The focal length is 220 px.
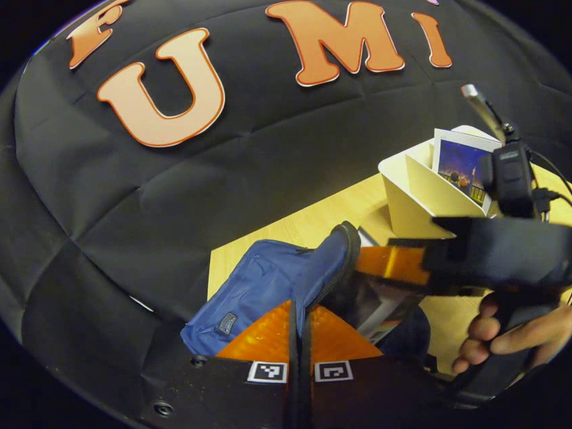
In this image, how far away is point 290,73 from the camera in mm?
429

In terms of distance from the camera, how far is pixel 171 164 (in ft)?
1.680

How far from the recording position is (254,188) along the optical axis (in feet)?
1.994

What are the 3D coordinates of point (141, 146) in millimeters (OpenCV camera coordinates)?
(-386, -204, 460)

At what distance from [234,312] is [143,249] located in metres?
0.391

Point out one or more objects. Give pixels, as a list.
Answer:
- schoolbag [258, 286]
- glossy cover [373, 306]

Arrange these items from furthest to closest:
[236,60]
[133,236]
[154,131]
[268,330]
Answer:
[133,236], [154,131], [236,60], [268,330]

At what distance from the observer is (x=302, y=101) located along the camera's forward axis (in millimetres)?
484

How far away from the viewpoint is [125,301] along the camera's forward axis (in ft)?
1.550

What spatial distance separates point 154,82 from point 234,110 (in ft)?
0.757

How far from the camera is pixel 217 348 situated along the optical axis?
0.299m

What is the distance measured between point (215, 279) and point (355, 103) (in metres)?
0.697

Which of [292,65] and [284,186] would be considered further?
[284,186]

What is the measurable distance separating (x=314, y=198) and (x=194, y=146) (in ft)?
1.299

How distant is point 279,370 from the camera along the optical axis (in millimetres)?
63

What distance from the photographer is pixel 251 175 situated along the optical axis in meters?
0.584

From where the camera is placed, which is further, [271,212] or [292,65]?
[271,212]

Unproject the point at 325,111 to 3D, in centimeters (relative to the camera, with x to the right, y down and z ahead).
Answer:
(10.4, -31.3, 51.4)
